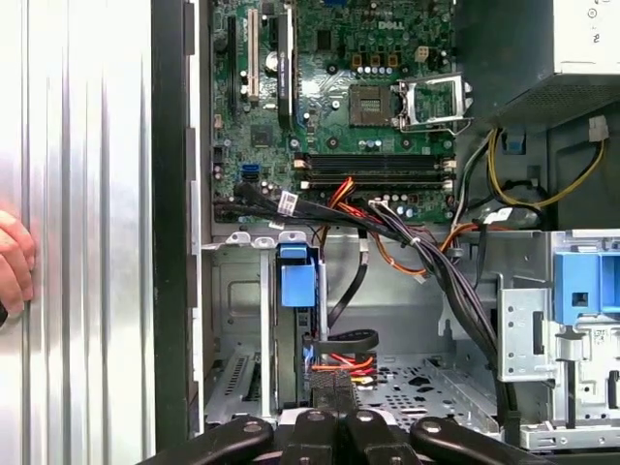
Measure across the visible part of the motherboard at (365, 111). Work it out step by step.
Physical size ≈ 24.4 cm
Edge pixels: (213, 110), (462, 112)
Apparent size = sqrt((462 - 213)^2 + (112 - 110)^2) = 249 px
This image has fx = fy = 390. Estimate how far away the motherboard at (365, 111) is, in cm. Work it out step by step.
Depth = focal length * physical size / apparent size = 390 * 24.4 / 249 = 38.2 cm
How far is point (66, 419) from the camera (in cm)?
39.0
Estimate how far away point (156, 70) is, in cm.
22.3
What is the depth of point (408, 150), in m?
0.392
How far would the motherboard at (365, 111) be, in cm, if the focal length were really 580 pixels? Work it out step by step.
Depth = focal length * physical size / apparent size = 580 * 24.4 / 249 = 56.8 cm
